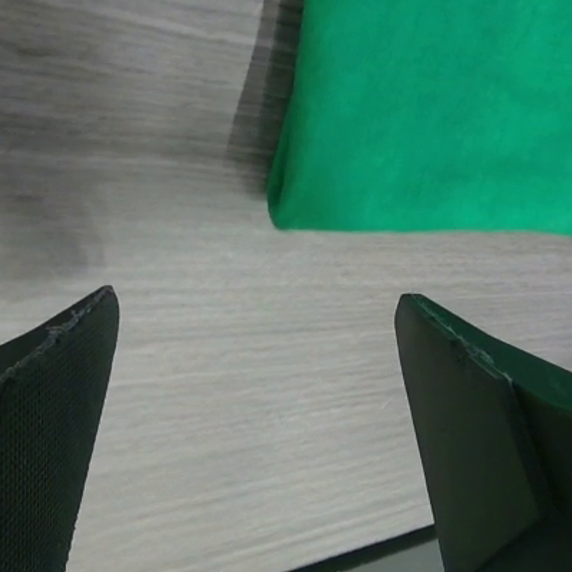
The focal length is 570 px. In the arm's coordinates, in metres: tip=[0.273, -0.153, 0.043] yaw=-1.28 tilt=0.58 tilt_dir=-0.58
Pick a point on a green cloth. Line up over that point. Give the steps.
Green cloth: pixel (516, 49)
Spot straight below the gripper: (214, 245)
Offset right in the picture ~ 0.095 m
Offset up in the picture ~ 0.054 m
Picture right, in the arm's axes = (cos(yaw), sin(yaw)) = (cos(-1.28), sin(-1.28)) = (0.287, -0.958)
Picture up, in the arm's axes = (-sin(yaw), cos(yaw)) = (0.958, 0.287)
Move = offset right * picture right + offset up * picture up = 0.095 * (0.287, -0.958) + 0.054 * (0.958, 0.287) = (0.079, -0.076) m
Goal = tip + move = (0.273, -0.153) + (0.079, -0.076) = (0.352, -0.229) m
Distance to move = sqrt(0.079**2 + (-0.076)**2) = 0.110 m
Lined up already (within 0.02 m)? 0.110 >= 0.02, so no
